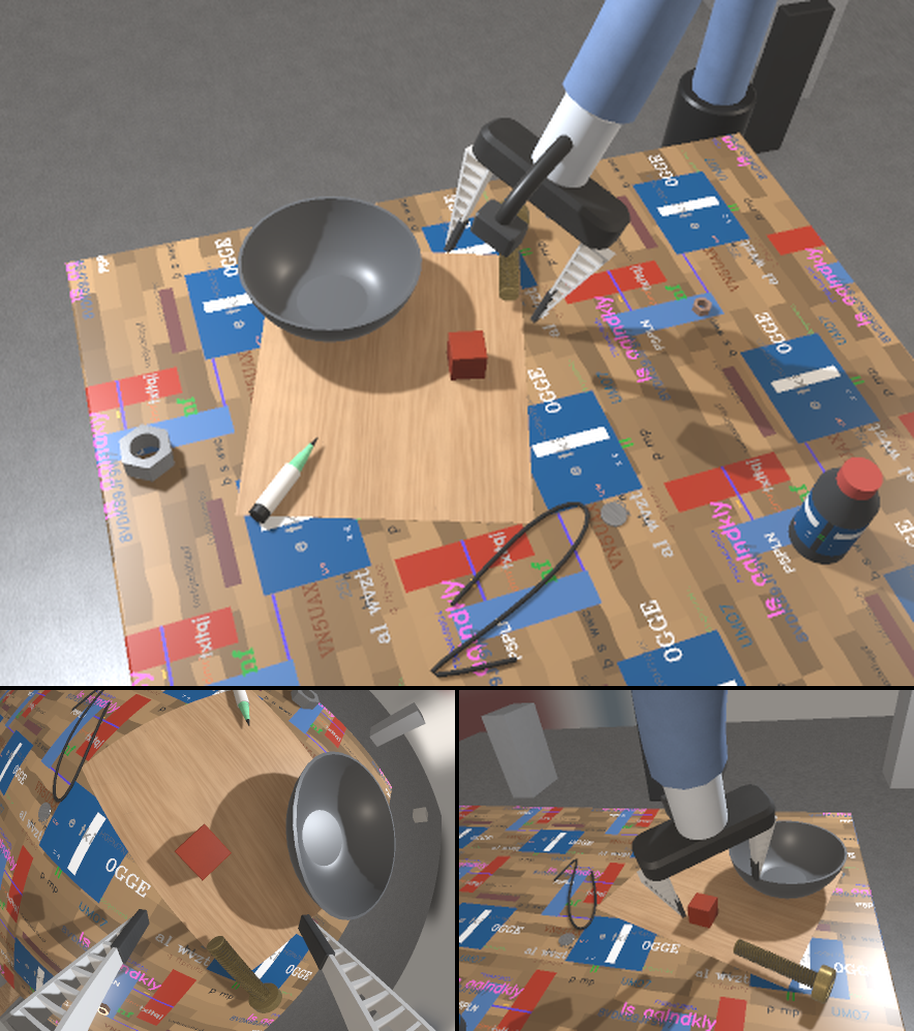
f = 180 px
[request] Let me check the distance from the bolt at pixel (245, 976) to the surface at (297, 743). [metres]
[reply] Just about 0.276 metres.
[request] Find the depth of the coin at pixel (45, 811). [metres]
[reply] It's roughly 0.126 metres from the lens.
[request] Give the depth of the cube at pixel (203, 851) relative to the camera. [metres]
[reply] 0.137 metres from the camera.
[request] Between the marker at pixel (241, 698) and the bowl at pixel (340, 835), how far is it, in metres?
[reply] Around 0.209 metres.
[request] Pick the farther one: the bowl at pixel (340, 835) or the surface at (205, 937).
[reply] I'd go with the bowl at pixel (340, 835).
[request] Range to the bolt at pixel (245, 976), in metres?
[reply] Estimated at 0.153 metres.
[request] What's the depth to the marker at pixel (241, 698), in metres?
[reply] Roughly 0.157 metres.
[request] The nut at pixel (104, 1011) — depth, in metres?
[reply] 0.139 metres.
